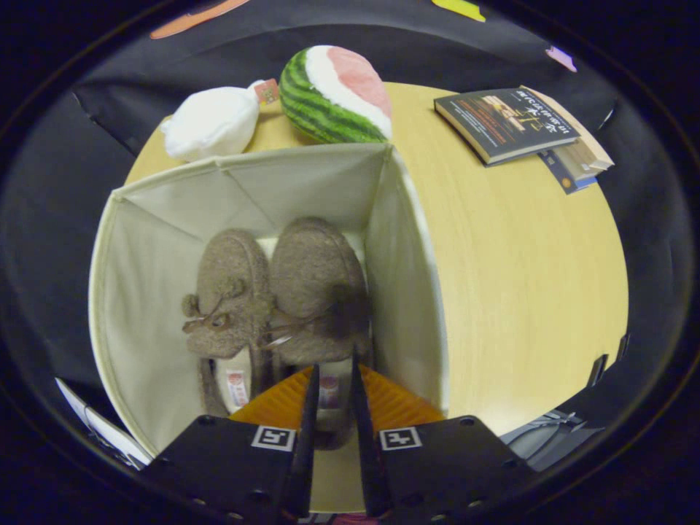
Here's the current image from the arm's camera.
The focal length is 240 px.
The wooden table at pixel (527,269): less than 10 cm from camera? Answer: no
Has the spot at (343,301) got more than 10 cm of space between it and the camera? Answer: yes
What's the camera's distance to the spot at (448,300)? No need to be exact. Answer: 25 cm
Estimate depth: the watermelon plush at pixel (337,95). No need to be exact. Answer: 20 cm
